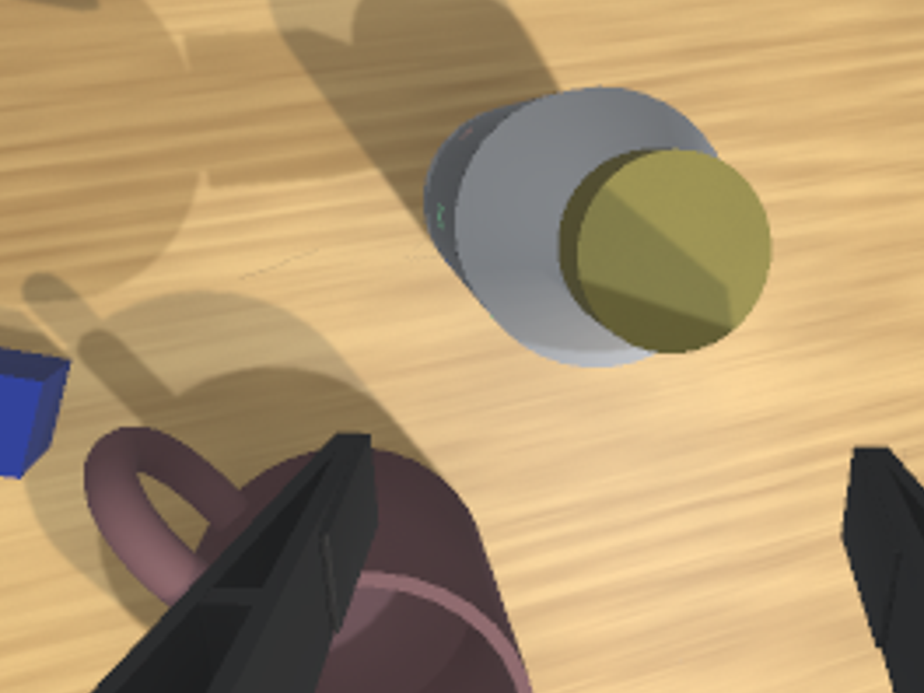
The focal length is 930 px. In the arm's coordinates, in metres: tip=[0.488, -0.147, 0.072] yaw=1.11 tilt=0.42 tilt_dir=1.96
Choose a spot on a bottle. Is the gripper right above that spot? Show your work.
Bottle: pixel (617, 239)
Spot straight below the gripper: (468, 302)
Offset right in the picture ~ 0.005 m
Offset up in the picture ~ 0.030 m
Picture right, in the arm's axes = (cos(yaw), sin(yaw)) = (cos(1.11), sin(1.11)) = (0.445, 0.896)
Picture up, in the arm's axes = (-sin(yaw), cos(yaw)) = (-0.896, 0.445)
Move = offset right * picture right + offset up * picture up = 0.005 * (0.445, 0.896) + 0.030 * (-0.896, 0.445) = (-0.025, 0.018) m
Goal = tip + move = (0.488, -0.147) + (-0.025, 0.018) = (0.463, -0.129) m
Length of the move = sqrt((-0.025)**2 + 0.018**2) = 0.031 m
Lined up (within 0.02 m)? 0.031 >= 0.02, so no
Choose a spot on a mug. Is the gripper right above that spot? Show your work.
Mug: pixel (390, 691)
Spot straight below the gripper: (468, 302)
Offset right in the picture ~ -0.021 m
Offset up in the picture ~ -0.108 m
Picture right, in the arm's axes = (cos(yaw), sin(yaw)) = (cos(1.11), sin(1.11)) = (0.445, 0.896)
Picture up, in the arm's axes = (-sin(yaw), cos(yaw)) = (-0.896, 0.445)
Move = offset right * picture right + offset up * picture up = -0.021 * (0.445, 0.896) + (-0.108) * (-0.896, 0.445) = (0.087, -0.067) m
Goal = tip + move = (0.488, -0.147) + (0.087, -0.067) = (0.575, -0.214) m
Length of the move = sqrt(0.087**2 + (-0.067)**2) = 0.110 m
Lined up (within 0.02 m)? 0.110 >= 0.02, so no
